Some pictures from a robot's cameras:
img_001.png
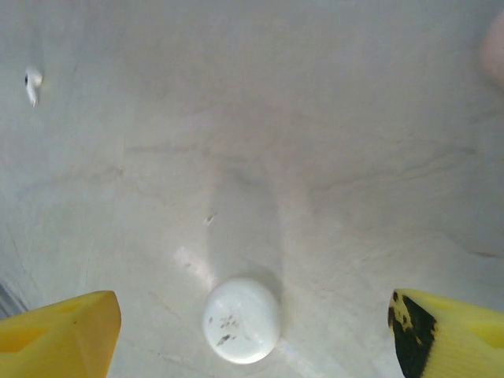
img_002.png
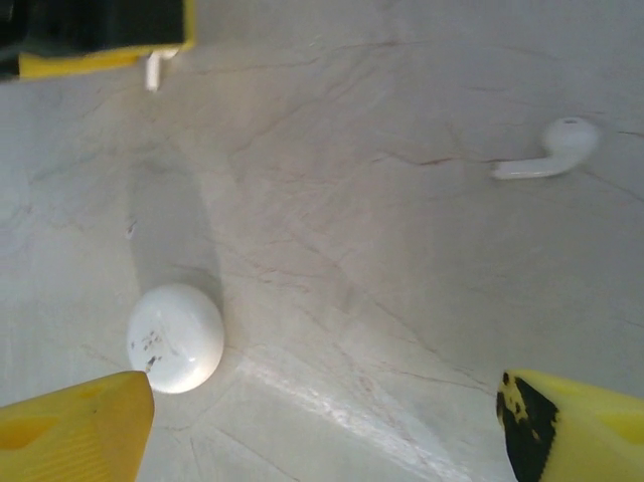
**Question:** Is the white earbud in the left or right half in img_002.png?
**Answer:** right

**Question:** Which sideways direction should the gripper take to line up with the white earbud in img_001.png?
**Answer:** left

